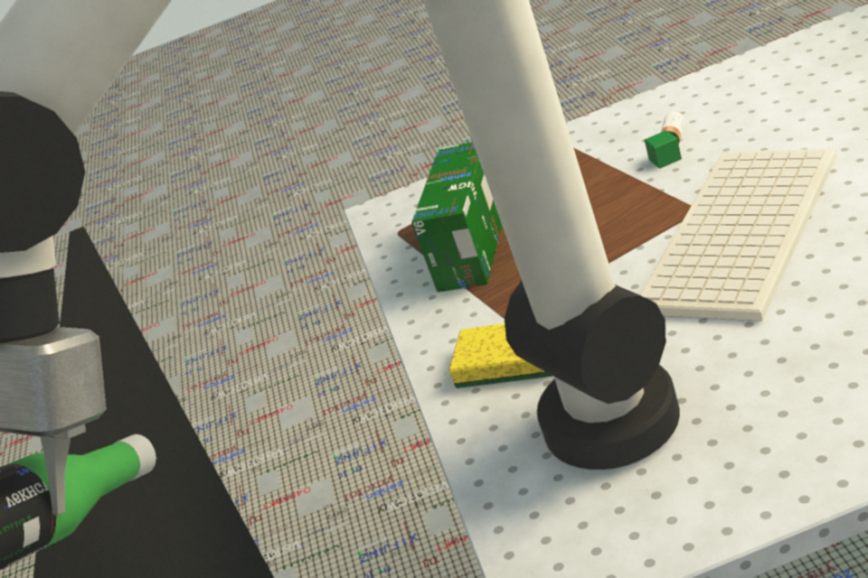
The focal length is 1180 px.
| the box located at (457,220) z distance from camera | 128 cm |
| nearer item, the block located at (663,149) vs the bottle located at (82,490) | the bottle |
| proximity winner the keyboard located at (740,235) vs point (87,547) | point (87,547) |
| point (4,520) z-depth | 72 cm |
